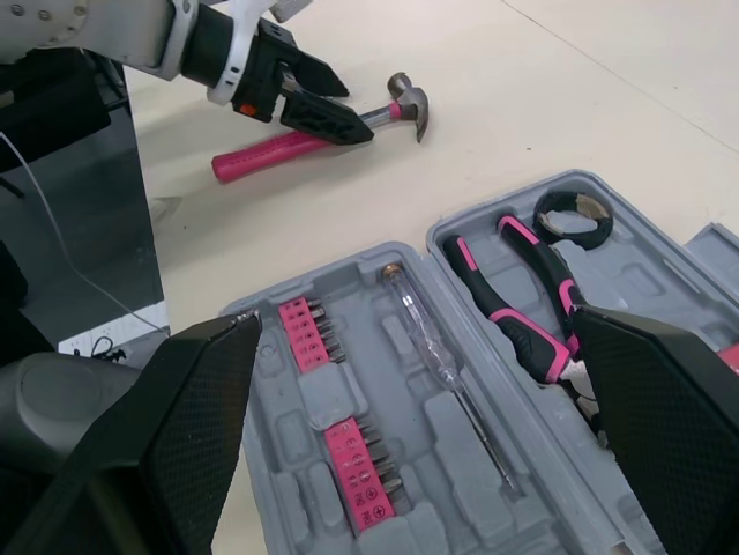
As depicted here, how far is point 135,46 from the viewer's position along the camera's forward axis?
0.909 feet

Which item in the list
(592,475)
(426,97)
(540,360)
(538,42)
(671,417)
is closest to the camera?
(671,417)

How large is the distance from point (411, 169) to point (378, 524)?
0.782 feet

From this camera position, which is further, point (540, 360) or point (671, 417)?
point (540, 360)

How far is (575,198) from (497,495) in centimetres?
18.4

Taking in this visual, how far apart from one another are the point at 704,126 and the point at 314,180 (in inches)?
11.42

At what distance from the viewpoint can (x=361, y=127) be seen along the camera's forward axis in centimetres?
35.2

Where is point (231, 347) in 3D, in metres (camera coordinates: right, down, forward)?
(-0.026, 0.013, 0.085)

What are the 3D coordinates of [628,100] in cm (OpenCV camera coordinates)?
(20.5, -14.3, 36.2)

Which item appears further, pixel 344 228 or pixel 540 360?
pixel 344 228

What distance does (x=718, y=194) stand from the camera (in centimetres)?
28.9

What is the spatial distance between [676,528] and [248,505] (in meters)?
0.188

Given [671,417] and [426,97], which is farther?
[426,97]

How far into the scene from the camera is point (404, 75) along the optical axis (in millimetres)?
395

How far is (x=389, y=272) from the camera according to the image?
0.268 metres

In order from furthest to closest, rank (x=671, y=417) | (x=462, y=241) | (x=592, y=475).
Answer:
(x=462, y=241), (x=592, y=475), (x=671, y=417)

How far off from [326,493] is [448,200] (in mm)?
202

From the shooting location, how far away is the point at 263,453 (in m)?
0.211

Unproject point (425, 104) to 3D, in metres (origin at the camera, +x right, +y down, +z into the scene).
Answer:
(0.043, -0.141, 0.368)

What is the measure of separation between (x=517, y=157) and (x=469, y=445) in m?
0.217

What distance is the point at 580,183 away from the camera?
0.942ft

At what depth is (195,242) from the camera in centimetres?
32.1

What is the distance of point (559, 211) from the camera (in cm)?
28.5
